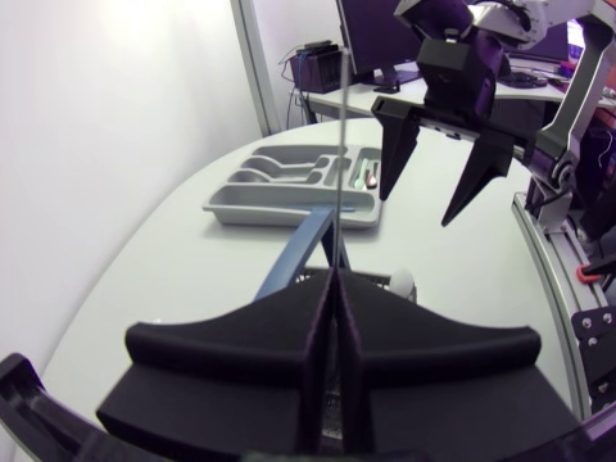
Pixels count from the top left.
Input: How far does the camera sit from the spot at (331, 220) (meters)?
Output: 0.226
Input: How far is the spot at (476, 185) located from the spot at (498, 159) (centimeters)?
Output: 2.9
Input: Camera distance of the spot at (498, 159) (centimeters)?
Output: 19.1
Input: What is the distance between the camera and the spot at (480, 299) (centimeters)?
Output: 34.5
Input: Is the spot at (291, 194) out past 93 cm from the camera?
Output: No
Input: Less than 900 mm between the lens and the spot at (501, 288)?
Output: Yes
